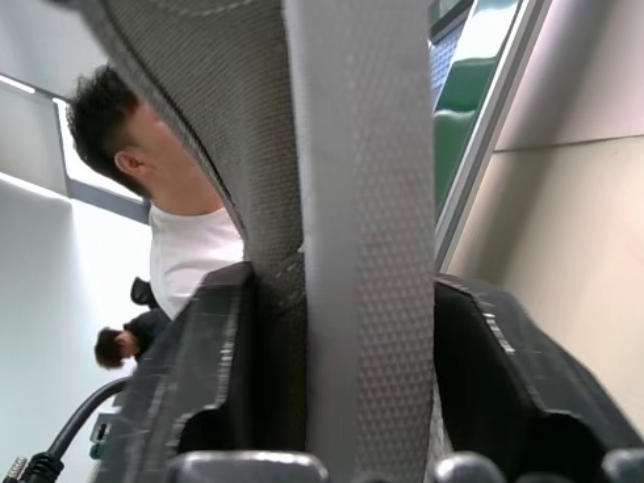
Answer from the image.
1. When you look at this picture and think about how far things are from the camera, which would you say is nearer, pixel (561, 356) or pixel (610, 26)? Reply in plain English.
The nearer to the camera, of pixel (561, 356) and pixel (610, 26), is pixel (561, 356).
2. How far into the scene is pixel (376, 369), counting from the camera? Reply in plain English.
Seen from the camera, pixel (376, 369) lies at a depth of 70 mm.
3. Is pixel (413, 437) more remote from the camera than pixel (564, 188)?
nope
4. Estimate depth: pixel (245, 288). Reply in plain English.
Pixel (245, 288) has a depth from the camera of 79 mm.
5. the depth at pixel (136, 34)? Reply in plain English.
Seen from the camera, pixel (136, 34) lies at a depth of 85 mm.
